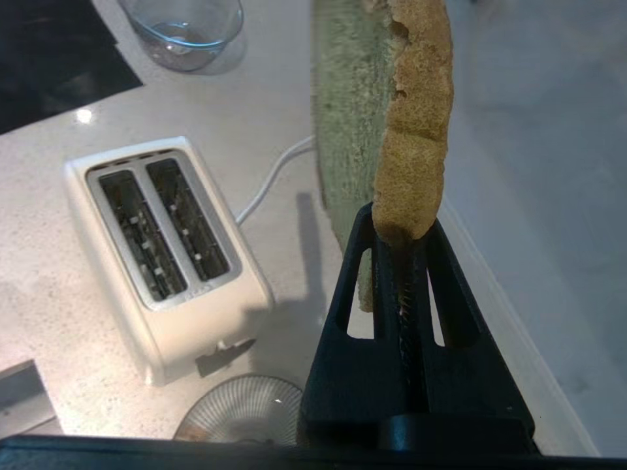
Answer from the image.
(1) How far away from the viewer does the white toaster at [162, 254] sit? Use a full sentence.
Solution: The white toaster at [162, 254] is at a depth of 40.0 cm.
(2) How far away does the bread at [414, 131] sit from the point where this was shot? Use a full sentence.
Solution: Seen from the camera, the bread at [414, 131] lies at a depth of 8.1 cm.
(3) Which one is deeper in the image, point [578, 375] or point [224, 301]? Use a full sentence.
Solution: Checking point [224, 301] against point [578, 375], the farther from the camera turns out to be point [578, 375].
